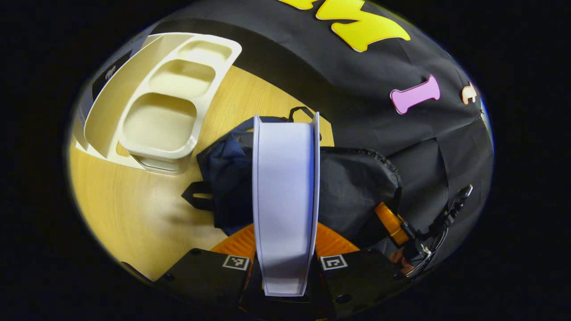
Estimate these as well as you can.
Find the schoolbag and give the pixel.
Answer:
357,191
Work out how far pixel 287,104 is from the camera's viewpoint.
Answer:
50.3 cm
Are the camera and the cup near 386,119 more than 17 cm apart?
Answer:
cup not visible
Estimate depth: pixel 268,57.
Answer:
32.9 cm
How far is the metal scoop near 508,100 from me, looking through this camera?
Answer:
metal scoop not found
If you stretched a string from pixel 334,164 straight to the white book near 285,200, how long would it be?
Answer:
20.3 cm
